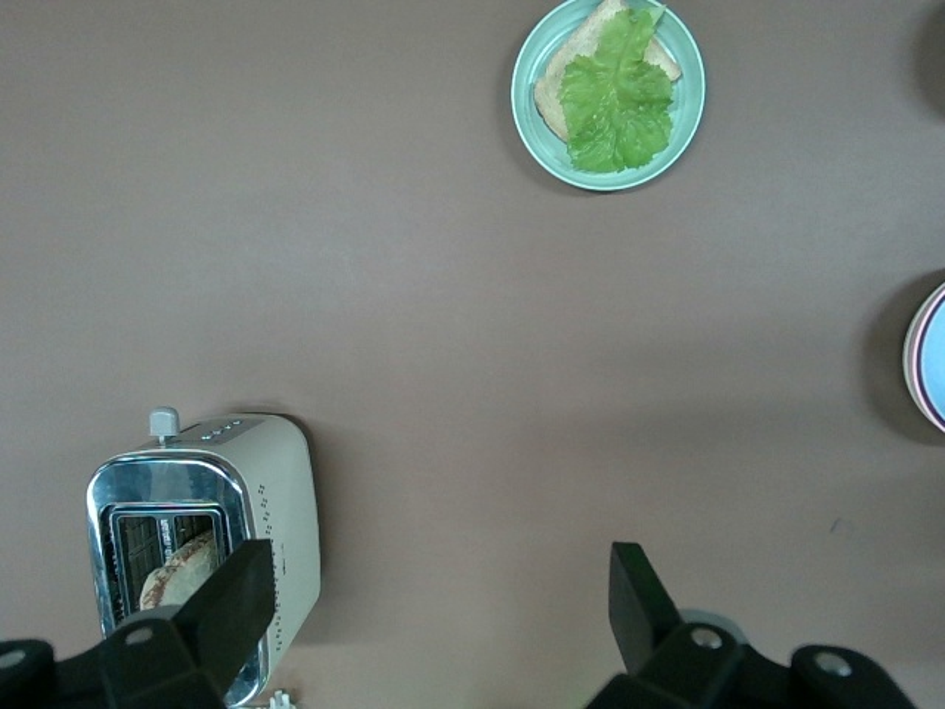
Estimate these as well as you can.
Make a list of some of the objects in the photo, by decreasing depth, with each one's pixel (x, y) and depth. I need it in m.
1. light blue plate: [685, 111]; 0.591 m
2. green lettuce leaf: [616, 104]; 0.579 m
3. bread slice: [583, 42]; 0.577 m
4. white toaster: [183, 501]; 0.504 m
5. bread slice: [172, 584]; 0.479 m

